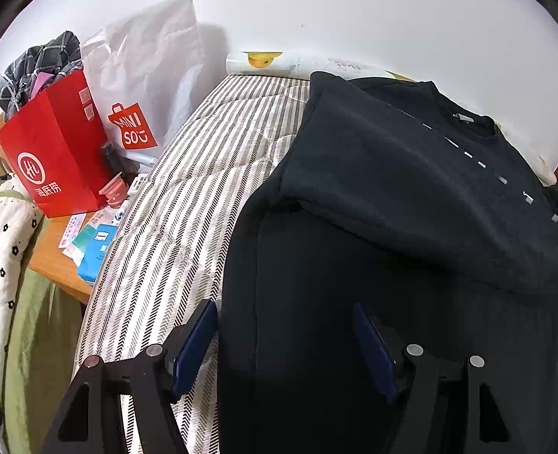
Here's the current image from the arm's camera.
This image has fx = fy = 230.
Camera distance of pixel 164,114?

31.9 centimeters

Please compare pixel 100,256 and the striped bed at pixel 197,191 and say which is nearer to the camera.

The striped bed at pixel 197,191

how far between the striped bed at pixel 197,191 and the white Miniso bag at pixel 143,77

25.9 centimeters

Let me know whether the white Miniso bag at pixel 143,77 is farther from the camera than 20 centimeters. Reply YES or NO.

YES

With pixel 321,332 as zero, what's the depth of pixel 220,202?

5.6 centimeters

